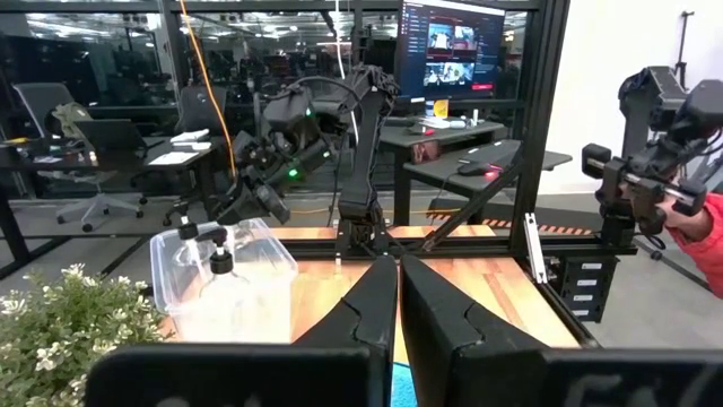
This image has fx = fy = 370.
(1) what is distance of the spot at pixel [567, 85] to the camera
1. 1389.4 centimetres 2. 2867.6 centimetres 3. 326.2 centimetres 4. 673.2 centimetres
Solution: 3
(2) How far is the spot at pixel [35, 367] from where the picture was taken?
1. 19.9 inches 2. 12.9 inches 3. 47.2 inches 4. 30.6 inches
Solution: 2
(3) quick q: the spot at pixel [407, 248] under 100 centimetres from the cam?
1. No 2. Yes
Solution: 2
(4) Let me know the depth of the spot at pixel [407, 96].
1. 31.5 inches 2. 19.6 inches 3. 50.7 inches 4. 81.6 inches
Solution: 3
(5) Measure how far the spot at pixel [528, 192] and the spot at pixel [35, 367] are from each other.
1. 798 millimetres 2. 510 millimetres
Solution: 1
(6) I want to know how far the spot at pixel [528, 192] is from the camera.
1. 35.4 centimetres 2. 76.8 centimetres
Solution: 2
